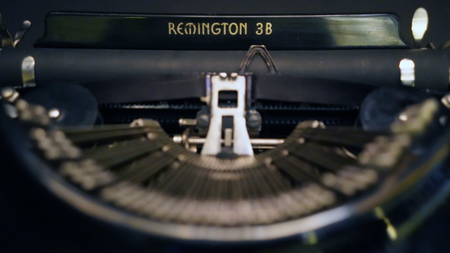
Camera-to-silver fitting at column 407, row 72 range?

25.2 centimetres.

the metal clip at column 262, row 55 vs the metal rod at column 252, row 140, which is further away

The metal clip.

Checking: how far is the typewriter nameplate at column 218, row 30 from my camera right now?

26.9 centimetres.

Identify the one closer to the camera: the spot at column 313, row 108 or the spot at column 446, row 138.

The spot at column 446, row 138.

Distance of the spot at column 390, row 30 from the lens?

26.4 centimetres.

